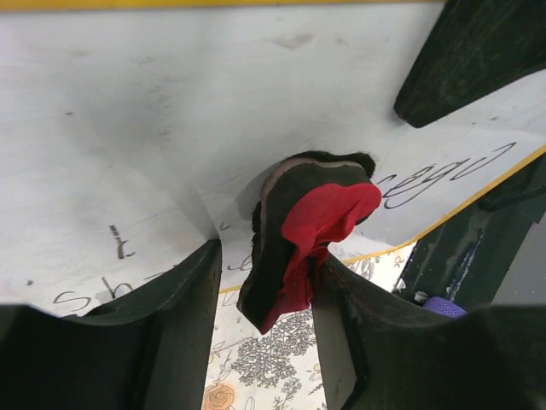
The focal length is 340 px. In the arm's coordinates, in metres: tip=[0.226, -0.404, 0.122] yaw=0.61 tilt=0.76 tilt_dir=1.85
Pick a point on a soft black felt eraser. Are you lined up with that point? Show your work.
Soft black felt eraser: at (321, 223)
Spot straight below the gripper: (263, 248)
Offset right in the picture ≈ 0.007 m
Offset up in the picture ≈ 0.020 m
Picture right, in the arm's axes = (cos(yaw), sin(yaw)) = (cos(0.61), sin(0.61)) = (0.820, 0.573)
Picture up, in the arm's axes = (-sin(yaw), cos(yaw)) = (-0.573, 0.820)
Move = offset right × picture right + offset up × picture up = 0.007 × (0.820, 0.573) + 0.020 × (-0.573, 0.820) = (-0.006, 0.020) m
Goal = tip + move = (0.226, -0.404) + (-0.006, 0.020) = (0.220, -0.384) m
Length of the move = √((-0.006)² + 0.020²) = 0.021 m
Lined up (within 0.02 m)? 0.021 ≥ 0.02, so no
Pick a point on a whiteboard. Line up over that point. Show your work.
Whiteboard: at (171, 112)
Spot straight below the gripper: (263, 248)
Offset right in the picture ≈ -0.039 m
Offset up in the picture ≈ 0.051 m
Picture right, in the arm's axes = (cos(yaw), sin(yaw)) = (cos(0.61), sin(0.61)) = (0.820, 0.573)
Picture up, in the arm's axes = (-sin(yaw), cos(yaw)) = (-0.573, 0.820)
Move = offset right × picture right + offset up × picture up = -0.039 × (0.820, 0.573) + 0.051 × (-0.573, 0.820) = (-0.061, 0.019) m
Goal = tip + move = (0.226, -0.404) + (-0.061, 0.019) = (0.165, -0.385) m
Length of the move = √((-0.061)² + 0.019²) = 0.064 m
Lined up already (within 0.02 m)? 0.064 ≥ 0.02, so no
